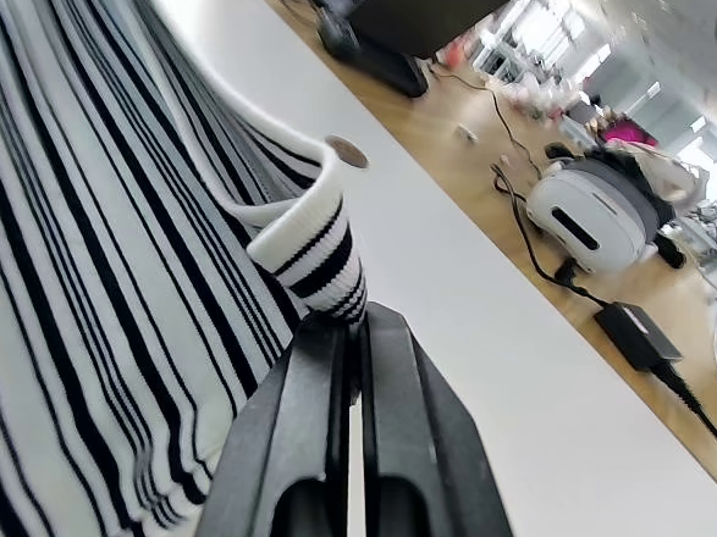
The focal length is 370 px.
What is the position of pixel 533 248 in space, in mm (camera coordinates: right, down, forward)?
(227, -26, 484)

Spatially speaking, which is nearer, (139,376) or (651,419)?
(139,376)

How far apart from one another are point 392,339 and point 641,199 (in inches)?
23.96

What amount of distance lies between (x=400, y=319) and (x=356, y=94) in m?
0.515

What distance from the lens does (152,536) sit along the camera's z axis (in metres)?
0.110

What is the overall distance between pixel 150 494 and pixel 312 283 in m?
0.102

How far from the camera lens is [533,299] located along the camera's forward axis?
1.248ft

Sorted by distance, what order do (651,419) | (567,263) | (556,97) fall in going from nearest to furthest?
(651,419) < (567,263) < (556,97)

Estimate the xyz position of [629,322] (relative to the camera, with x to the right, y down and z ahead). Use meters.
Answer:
(0.302, 0.061, 0.411)

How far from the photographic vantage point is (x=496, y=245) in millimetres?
429

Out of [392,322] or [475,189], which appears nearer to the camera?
[392,322]

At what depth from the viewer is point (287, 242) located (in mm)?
64

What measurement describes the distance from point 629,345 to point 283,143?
47.2 centimetres

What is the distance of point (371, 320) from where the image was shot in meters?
0.077

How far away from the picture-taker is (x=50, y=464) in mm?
110

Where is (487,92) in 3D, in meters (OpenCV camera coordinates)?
(0.423, -0.575, 1.250)

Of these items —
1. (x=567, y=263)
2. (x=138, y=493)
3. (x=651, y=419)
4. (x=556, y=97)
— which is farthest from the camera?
(x=556, y=97)

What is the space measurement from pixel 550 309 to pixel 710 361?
1.311 ft

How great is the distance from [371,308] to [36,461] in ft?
0.380

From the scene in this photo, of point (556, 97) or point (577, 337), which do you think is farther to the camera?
point (556, 97)

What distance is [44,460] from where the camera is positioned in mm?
110

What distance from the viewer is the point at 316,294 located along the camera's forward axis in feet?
0.237

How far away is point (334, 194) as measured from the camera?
65 millimetres
